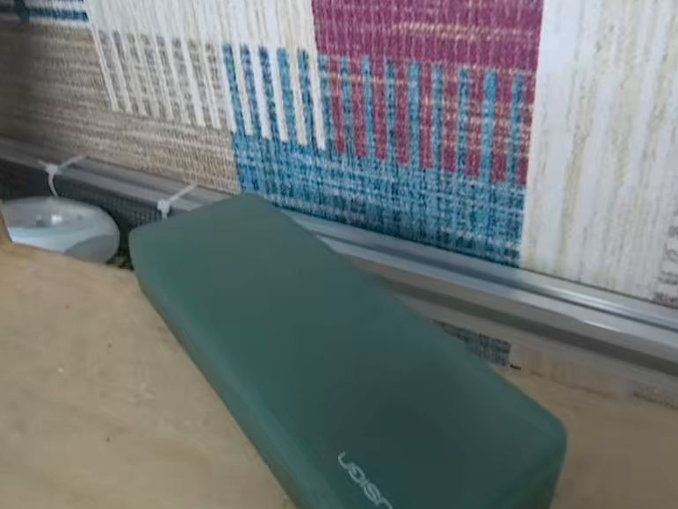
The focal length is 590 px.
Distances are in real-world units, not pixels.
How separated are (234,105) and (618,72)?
0.247m

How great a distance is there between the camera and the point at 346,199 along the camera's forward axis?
407 millimetres

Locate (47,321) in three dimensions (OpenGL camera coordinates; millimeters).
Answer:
(-131, -27, -269)

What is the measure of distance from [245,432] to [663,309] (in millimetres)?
242

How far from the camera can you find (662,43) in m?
0.267

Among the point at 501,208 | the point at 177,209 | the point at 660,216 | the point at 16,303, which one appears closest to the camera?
the point at 16,303

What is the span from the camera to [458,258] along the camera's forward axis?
1.229 feet

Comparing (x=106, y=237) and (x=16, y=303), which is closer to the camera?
(x=16, y=303)

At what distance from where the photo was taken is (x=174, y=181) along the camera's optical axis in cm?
46.8

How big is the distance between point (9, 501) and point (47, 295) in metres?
0.112

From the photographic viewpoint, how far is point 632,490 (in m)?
0.187

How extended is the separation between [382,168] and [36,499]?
25.5 cm

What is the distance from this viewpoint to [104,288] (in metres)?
0.287

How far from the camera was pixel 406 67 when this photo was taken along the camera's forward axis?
0.333 m

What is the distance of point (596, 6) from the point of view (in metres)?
0.273

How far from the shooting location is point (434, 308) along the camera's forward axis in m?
0.373

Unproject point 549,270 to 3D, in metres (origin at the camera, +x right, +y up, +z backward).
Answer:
(0.127, -0.008, -0.357)

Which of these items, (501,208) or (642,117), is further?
(501,208)

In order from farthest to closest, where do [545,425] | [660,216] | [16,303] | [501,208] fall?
[501,208] → [660,216] → [16,303] → [545,425]

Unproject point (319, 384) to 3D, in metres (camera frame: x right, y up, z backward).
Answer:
(-0.006, -0.039, -0.196)

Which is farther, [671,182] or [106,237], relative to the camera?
[106,237]

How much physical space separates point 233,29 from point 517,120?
0.623ft

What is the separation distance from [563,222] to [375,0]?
0.517 feet
